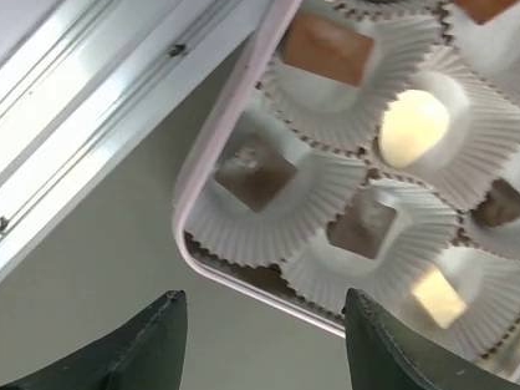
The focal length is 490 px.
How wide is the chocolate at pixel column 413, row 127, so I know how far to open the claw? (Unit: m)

Around 0.034 m across.

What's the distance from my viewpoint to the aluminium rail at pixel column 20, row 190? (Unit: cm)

The aluminium rail at pixel column 20, row 190 sits about 23.3 cm away.

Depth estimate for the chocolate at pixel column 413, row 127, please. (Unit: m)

The camera is 0.216 m from the chocolate at pixel column 413, row 127.

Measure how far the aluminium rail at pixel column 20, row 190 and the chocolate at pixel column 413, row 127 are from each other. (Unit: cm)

About 18.7 cm.

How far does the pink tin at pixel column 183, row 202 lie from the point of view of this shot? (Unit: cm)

That's 18.8 cm.

